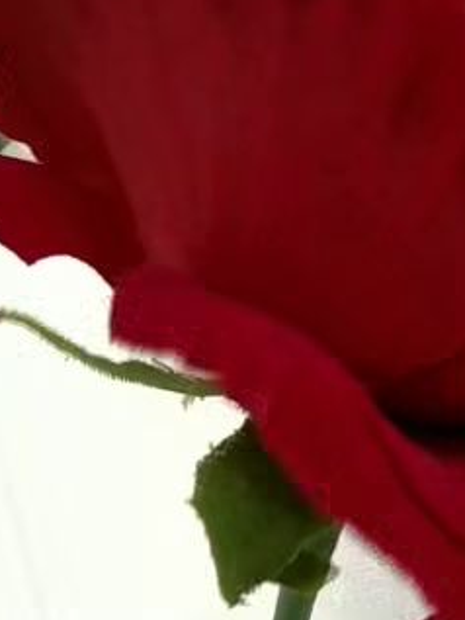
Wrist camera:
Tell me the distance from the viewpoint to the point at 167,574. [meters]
0.367 meters
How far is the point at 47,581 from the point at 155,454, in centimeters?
8.0 centimeters
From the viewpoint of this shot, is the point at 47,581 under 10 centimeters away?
No
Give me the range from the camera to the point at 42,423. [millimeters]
378 millimeters
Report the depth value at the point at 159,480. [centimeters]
38.6 centimeters
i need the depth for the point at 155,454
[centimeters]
39.1 centimeters
